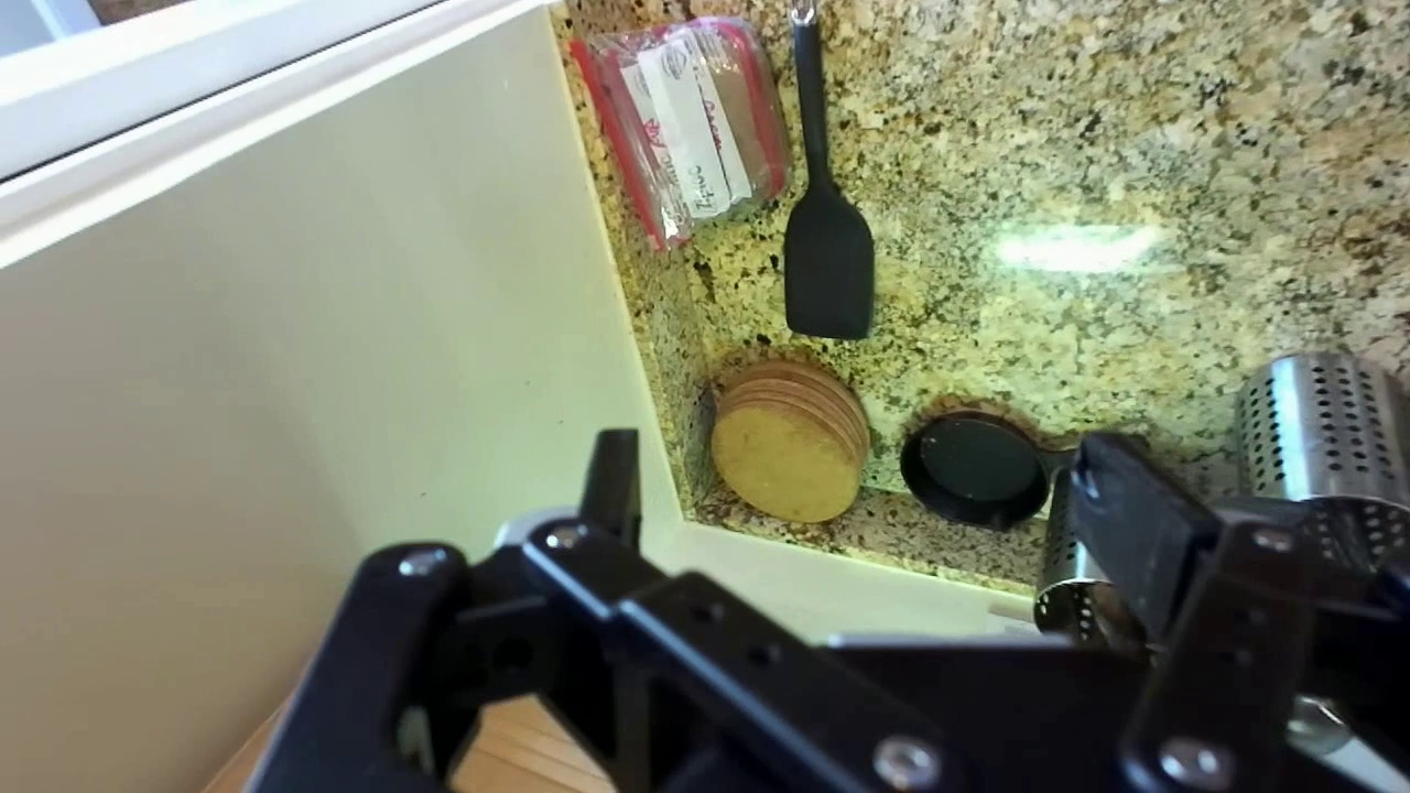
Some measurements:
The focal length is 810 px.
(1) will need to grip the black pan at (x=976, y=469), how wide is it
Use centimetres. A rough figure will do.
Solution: Close to 16 centimetres.
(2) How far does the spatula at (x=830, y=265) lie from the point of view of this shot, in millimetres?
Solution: Depth: 832 millimetres.
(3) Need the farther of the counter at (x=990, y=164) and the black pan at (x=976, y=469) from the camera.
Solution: The black pan is the more distant one.
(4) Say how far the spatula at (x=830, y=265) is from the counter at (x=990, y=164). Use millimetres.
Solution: Straight line: 187 millimetres.
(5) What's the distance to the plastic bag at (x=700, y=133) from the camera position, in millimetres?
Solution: It's 720 millimetres away.
